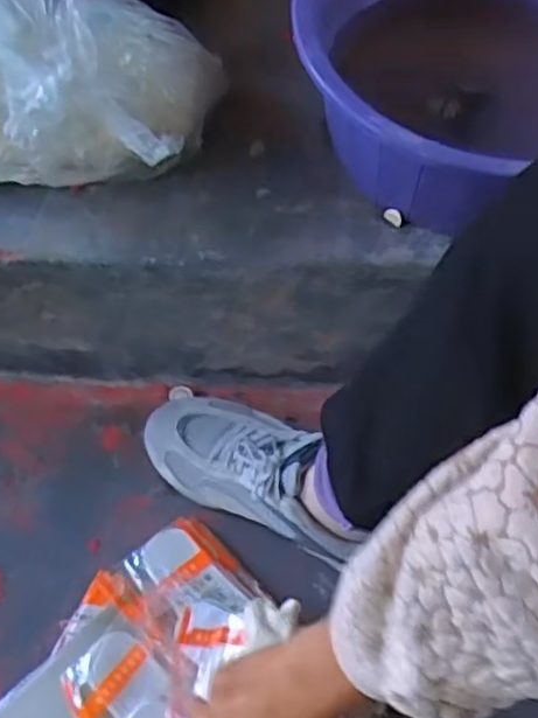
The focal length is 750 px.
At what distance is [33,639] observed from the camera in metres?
0.593

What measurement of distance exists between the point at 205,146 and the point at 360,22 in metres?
0.164

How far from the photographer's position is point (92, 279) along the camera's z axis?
1.896 ft

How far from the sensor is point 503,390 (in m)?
0.744

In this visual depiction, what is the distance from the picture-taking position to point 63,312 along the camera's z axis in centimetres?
61.4

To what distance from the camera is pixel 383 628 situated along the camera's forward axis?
0.339m

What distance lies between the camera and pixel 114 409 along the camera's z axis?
68.8 centimetres

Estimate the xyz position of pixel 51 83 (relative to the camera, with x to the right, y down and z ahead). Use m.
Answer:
(-0.141, -0.177, 0.499)

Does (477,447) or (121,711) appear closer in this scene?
(477,447)

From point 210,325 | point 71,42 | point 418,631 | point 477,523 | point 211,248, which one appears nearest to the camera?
point 477,523

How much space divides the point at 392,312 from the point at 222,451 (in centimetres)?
18.0

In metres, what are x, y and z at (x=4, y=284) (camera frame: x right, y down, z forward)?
(-0.207, -0.057, 0.588)

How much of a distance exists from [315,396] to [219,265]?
194 millimetres

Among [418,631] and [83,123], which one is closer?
[418,631]

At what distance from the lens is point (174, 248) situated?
1.857 feet

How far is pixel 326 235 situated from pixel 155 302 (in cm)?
14.4

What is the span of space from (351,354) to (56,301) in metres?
0.253

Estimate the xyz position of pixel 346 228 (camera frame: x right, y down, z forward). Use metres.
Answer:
(0.058, -0.098, 0.584)

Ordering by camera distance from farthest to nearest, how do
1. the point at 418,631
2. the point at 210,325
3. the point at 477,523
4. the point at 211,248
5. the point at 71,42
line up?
the point at 210,325 → the point at 211,248 → the point at 71,42 → the point at 418,631 → the point at 477,523

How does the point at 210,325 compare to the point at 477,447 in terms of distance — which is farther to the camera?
the point at 210,325

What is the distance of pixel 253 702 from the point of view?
44.3 centimetres

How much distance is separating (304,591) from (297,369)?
0.196 m

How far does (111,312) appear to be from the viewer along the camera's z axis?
613 mm
